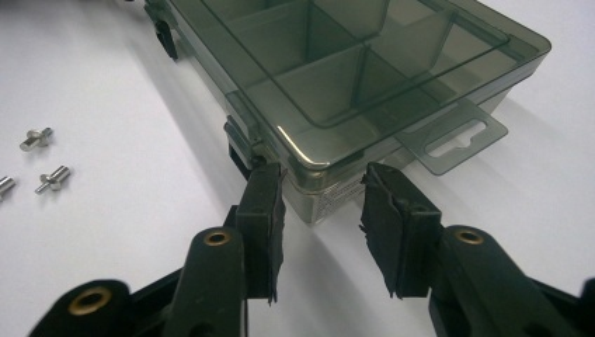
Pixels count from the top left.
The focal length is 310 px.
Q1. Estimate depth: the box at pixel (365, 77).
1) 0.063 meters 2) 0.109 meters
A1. 2)

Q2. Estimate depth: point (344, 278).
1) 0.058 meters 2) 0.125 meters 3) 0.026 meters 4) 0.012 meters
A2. 2)

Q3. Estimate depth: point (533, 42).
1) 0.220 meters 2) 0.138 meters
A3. 2)

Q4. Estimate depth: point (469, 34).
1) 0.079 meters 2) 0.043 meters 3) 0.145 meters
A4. 3)

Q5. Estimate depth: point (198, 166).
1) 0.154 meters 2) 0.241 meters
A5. 1)

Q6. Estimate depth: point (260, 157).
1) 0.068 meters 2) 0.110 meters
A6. 2)

